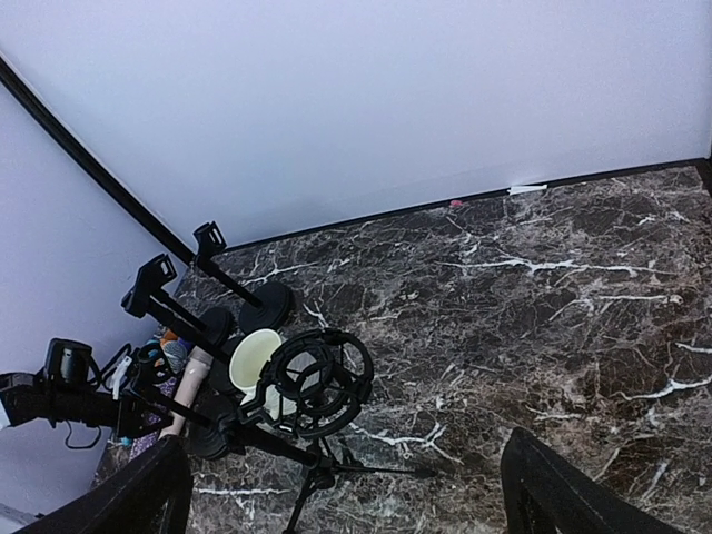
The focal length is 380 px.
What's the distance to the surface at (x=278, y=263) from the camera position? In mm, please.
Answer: around 739 mm
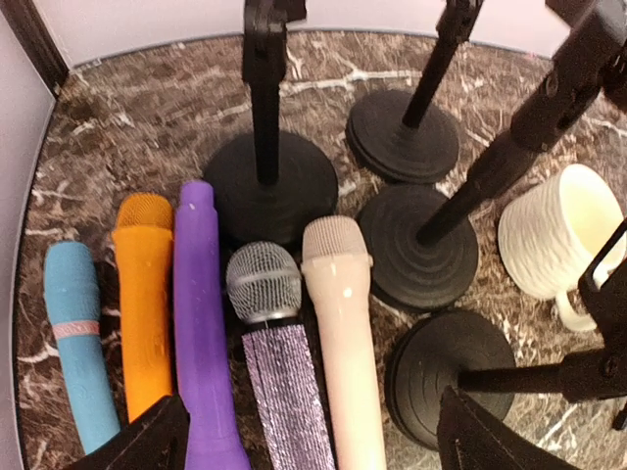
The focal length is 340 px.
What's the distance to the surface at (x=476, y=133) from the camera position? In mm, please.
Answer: around 321 mm
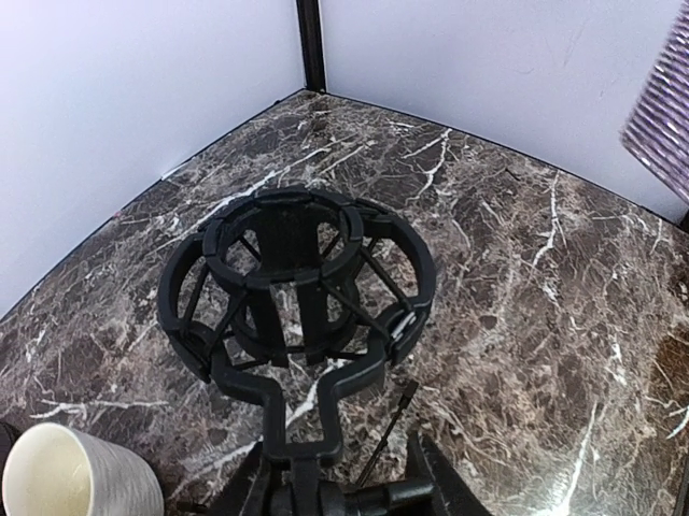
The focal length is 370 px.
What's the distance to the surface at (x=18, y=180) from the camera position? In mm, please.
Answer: around 331 mm
